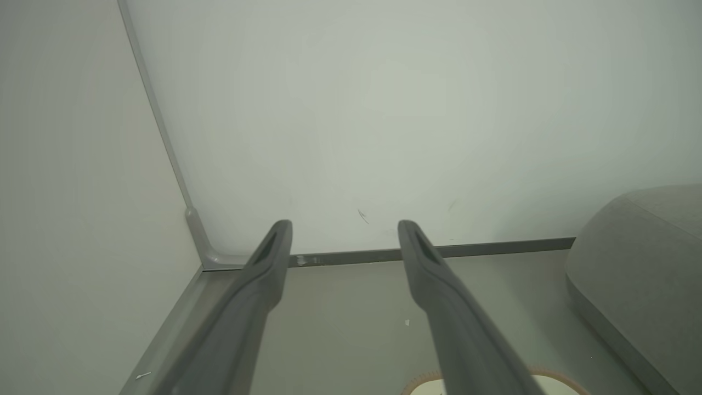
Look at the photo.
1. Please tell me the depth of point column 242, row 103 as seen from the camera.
614 millimeters
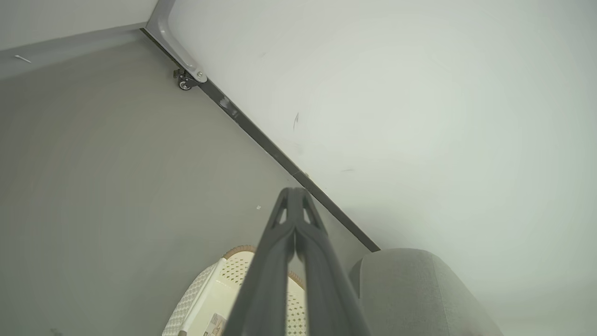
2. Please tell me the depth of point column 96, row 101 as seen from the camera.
479 millimeters
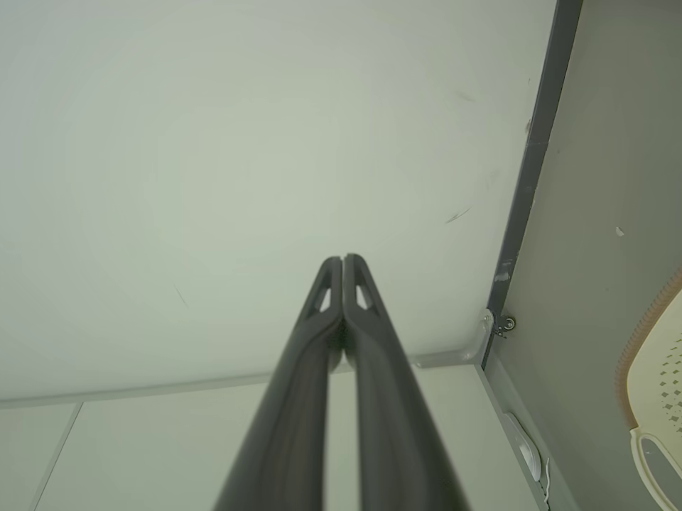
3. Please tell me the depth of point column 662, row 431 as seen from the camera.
385 millimeters
